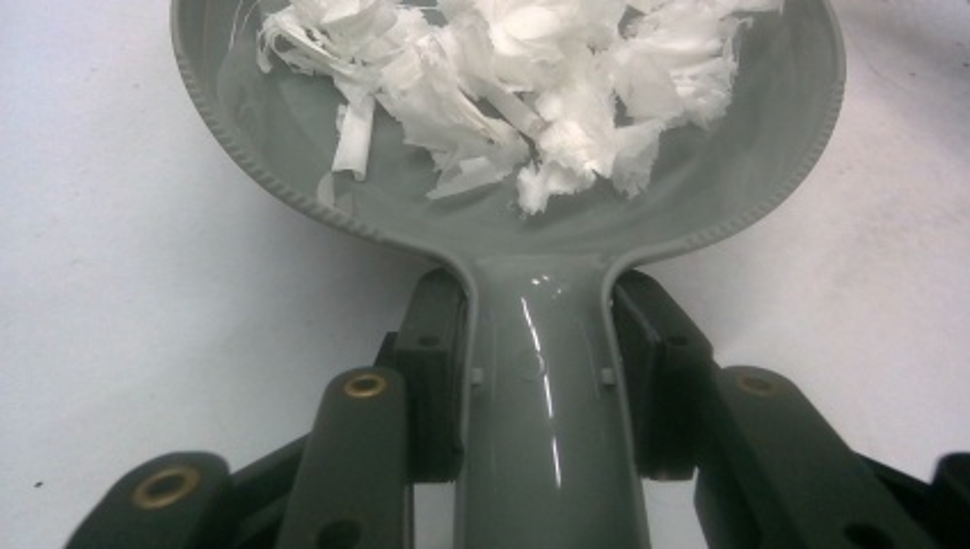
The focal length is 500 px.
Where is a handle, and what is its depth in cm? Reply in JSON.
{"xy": [550, 492], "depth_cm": 7.7}
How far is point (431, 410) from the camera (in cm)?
7.7
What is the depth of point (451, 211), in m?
0.143
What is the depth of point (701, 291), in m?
0.184
